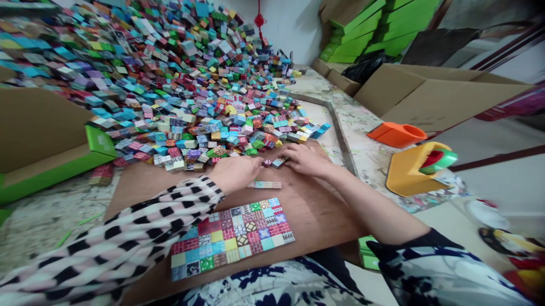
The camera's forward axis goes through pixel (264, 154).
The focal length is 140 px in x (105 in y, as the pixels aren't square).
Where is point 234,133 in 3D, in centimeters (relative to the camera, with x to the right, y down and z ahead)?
(-7.4, -6.9, 33.2)

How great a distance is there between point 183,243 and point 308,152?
317 millimetres

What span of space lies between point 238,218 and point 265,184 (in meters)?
0.10

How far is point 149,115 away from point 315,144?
516 mm

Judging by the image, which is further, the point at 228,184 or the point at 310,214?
the point at 310,214

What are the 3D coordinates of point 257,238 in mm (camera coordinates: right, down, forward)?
(-14, 200, 244)

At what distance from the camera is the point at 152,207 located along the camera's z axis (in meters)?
0.17

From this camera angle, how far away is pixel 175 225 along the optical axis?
0.561ft

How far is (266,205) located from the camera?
0.924 ft

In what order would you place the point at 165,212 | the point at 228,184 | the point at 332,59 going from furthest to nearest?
1. the point at 332,59
2. the point at 228,184
3. the point at 165,212

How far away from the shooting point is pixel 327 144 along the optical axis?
450 millimetres

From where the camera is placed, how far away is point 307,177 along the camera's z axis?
35.3 cm

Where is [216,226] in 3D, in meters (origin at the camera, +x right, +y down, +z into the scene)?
(-0.089, 0.174, 0.249)

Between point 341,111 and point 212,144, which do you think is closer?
point 212,144

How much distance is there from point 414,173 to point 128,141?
27.25 inches

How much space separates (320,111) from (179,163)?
1.899 ft

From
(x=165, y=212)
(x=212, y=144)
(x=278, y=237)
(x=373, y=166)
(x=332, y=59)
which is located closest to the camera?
(x=165, y=212)

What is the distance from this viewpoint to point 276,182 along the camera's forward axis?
1.041ft

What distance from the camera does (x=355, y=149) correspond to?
1.498ft

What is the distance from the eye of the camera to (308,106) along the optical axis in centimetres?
59.8

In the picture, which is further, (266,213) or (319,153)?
(319,153)

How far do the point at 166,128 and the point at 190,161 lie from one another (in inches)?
4.66

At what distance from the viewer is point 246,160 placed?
25.1 cm
